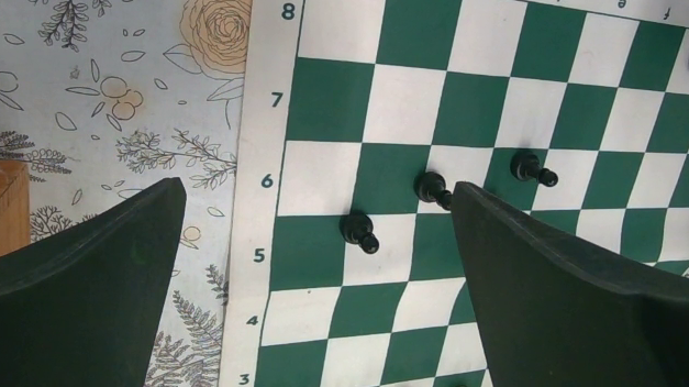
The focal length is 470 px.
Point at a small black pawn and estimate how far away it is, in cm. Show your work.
Pixel: (526, 164)
Endpoints: (515, 156), (547, 186)
Size in pixels = √((547 - 515)² + (186 - 156)²) = 44 px
True size ≈ 2.2 cm
Depth = focal length × true size / size in pixels = 470 × 2.2 / 44 = 23.5 cm
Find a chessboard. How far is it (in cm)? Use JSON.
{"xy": [452, 53], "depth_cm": 22.1}
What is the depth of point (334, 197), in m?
0.225
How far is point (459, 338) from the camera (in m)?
0.278
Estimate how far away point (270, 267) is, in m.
0.223
